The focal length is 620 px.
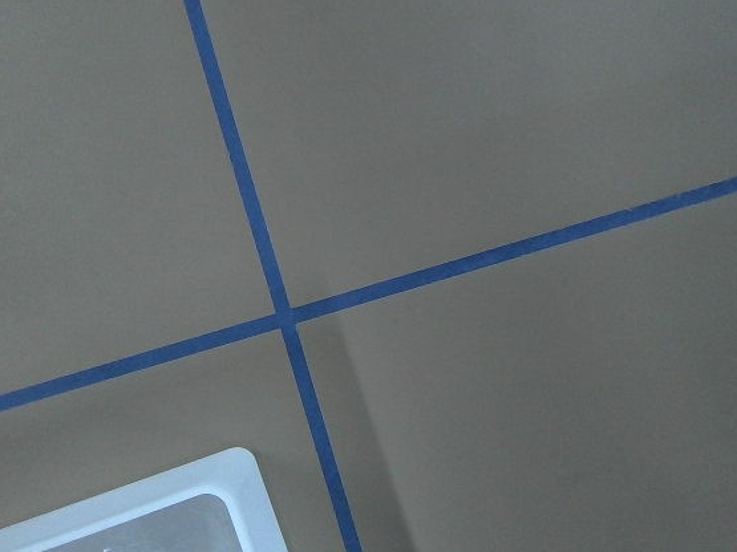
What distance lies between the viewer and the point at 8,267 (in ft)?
1.28

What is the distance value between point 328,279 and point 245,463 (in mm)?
128

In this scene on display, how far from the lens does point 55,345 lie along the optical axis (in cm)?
39.3

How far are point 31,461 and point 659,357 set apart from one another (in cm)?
41.0

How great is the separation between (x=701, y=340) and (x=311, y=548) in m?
0.29

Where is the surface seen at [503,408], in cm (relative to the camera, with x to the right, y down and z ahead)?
(8.8, 8.6, 40.1)

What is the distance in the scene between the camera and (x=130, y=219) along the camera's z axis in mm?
393

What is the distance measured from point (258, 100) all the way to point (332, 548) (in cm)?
29.3

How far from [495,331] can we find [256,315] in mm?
154

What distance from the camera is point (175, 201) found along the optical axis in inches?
15.51

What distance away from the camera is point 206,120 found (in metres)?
0.39

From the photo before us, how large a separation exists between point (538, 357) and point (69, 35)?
364 mm

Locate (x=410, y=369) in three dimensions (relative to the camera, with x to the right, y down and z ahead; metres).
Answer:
(0.027, 0.061, 0.399)

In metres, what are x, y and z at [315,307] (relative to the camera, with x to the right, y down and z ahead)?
(-0.034, 0.020, 0.397)

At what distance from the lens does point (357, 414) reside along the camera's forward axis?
0.40 metres

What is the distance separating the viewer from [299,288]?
0.40 meters

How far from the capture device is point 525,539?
40.2cm

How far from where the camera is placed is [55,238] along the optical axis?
392 millimetres
